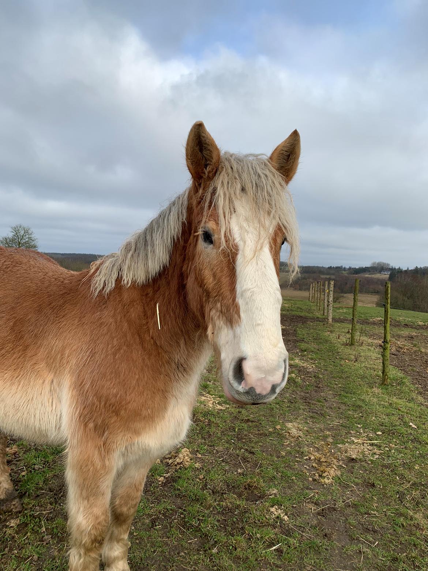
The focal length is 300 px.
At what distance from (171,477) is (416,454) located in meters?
3.85

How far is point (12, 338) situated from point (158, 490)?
8.37 ft

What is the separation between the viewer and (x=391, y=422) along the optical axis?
5797 millimetres

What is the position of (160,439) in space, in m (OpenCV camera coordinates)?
(-0.38, 1.11, 2.15)

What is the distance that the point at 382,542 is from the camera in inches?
120

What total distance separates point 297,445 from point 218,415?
152 centimetres

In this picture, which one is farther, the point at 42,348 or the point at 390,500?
the point at 390,500

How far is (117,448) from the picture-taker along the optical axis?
6.68 feet

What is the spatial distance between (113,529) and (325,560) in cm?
200

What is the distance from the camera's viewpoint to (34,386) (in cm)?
221

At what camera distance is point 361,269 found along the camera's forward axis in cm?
6825

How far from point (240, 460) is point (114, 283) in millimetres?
3394

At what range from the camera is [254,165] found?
198 centimetres

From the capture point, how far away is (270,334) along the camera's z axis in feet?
4.98

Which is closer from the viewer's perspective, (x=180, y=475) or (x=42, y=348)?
(x=42, y=348)

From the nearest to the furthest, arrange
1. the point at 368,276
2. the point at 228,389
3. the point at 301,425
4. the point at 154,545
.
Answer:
the point at 228,389 → the point at 154,545 → the point at 301,425 → the point at 368,276

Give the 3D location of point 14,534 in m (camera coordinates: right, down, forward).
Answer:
(-1.92, 2.39, 2.86)

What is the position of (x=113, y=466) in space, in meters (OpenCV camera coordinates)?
(-0.69, 1.24, 2.04)

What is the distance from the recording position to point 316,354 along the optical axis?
10.9 metres

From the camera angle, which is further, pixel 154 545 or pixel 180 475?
pixel 180 475

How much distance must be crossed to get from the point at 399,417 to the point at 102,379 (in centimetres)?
638

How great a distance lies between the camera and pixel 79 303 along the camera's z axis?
2.37 m

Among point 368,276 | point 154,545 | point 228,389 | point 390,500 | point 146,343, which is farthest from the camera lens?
point 368,276
